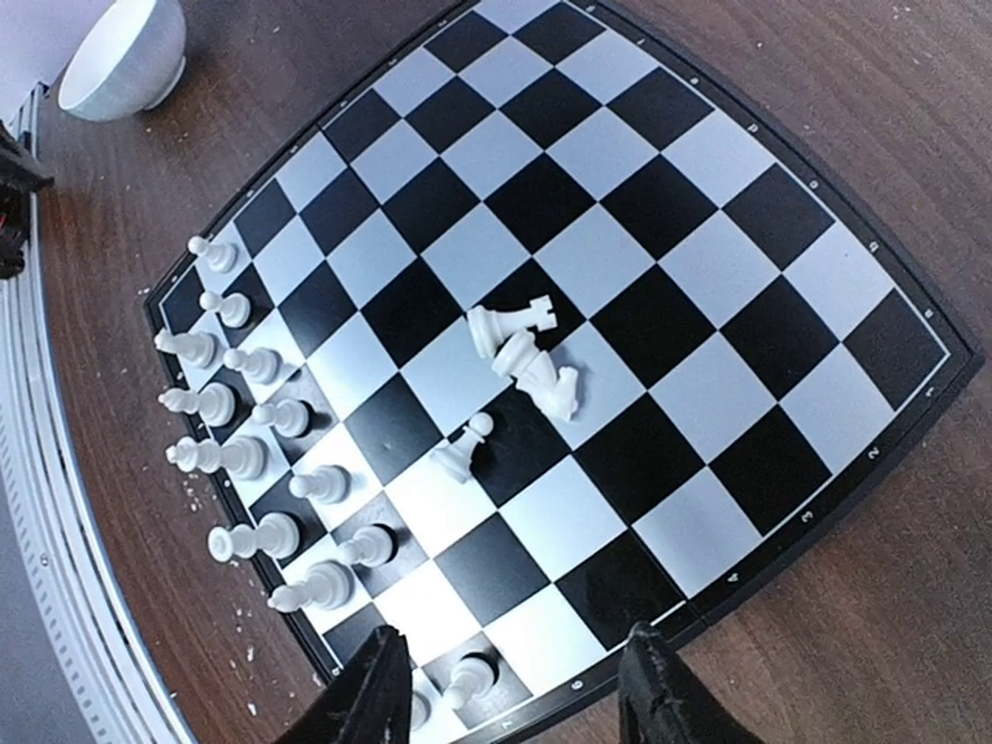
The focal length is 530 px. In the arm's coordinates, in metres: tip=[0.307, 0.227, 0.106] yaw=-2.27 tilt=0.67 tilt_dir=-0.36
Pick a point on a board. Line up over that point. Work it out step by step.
Board: at (763, 349)
Where the gripper would land: (572, 577)
Error right in the image ≈ 0.068 m
Error up in the image ≈ 0.073 m
Image right, in the arm's axes = (cos(yaw), sin(yaw)) = (cos(-2.27), sin(-2.27)) = (-0.644, -0.765)
Image up, in the arm's axes = (-sin(yaw), cos(yaw)) = (0.765, -0.644)
Move = error right · image right + error up · image up = 0.068 · (-0.644, -0.765) + 0.073 · (0.765, -0.644) = (0.012, -0.099) m
Target = tip + move = (0.307, 0.227) + (0.012, -0.099) = (0.319, 0.128) m
Distance to move = √(0.012² + (-0.099)²) = 0.100 m
Lined up already (within 0.02 m)? 0.100 ≥ 0.02, so no
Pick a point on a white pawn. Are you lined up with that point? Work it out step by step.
White pawn: at (453, 458)
Where the gripper would land: (572, 577)
Error right in the image ≈ -0.039 m
Error up in the image ≈ 0.042 m
Image right, in the arm's axes = (cos(yaw), sin(yaw)) = (cos(-2.27), sin(-2.27)) = (-0.644, -0.765)
Image up, in the arm's axes = (-sin(yaw), cos(yaw)) = (0.765, -0.644)
Move = error right · image right + error up · image up = -0.039 · (-0.644, -0.765) + 0.042 · (0.765, -0.644) = (0.057, 0.003) m
Target = tip + move = (0.307, 0.227) + (0.057, 0.003) = (0.364, 0.230) m
Distance to move = √(0.057² + 0.003²) = 0.057 m
Lined up (within 0.02 m)? 0.057 ≥ 0.02, so no
